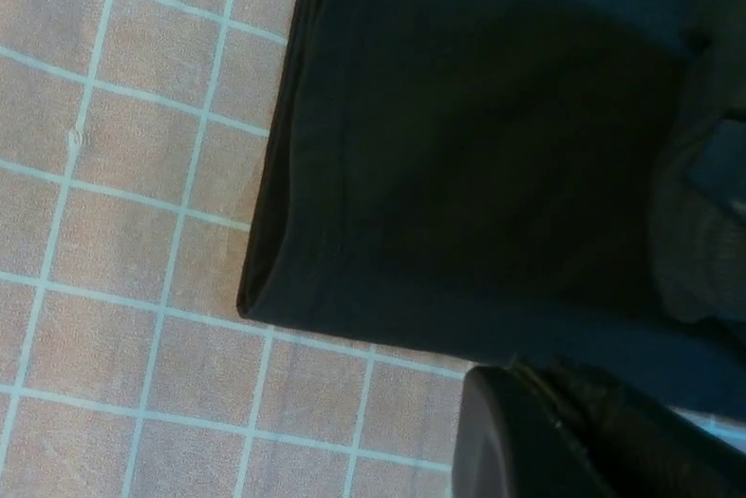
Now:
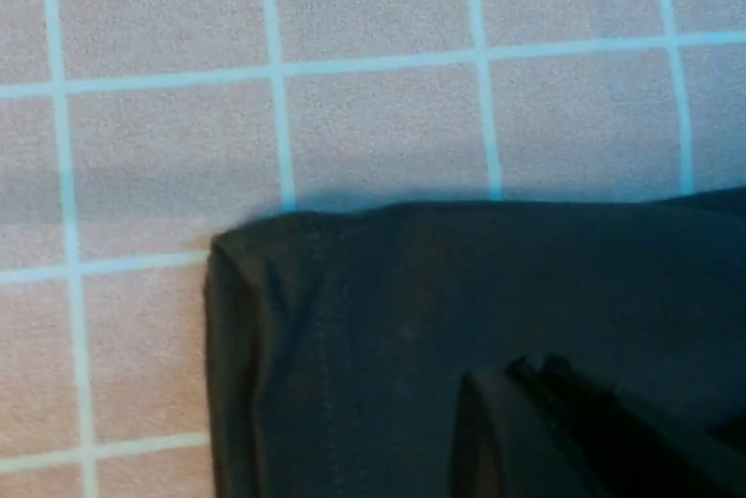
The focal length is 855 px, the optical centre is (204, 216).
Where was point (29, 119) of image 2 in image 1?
out of view
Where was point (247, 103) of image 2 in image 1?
out of view
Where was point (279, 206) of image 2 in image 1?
out of view
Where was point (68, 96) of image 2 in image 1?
out of view
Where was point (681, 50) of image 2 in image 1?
out of view
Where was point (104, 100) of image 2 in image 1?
out of view
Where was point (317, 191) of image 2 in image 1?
out of view
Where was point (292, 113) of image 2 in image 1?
out of view
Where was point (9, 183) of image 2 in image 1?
out of view
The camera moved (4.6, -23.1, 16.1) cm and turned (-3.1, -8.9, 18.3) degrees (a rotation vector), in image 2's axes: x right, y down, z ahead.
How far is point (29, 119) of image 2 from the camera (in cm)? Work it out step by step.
In image 1: out of view, so can't triangulate
Depth ≈ 18.6 cm
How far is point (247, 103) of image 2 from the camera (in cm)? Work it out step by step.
In image 1: out of view, so can't triangulate
Depth ≈ 19.4 cm
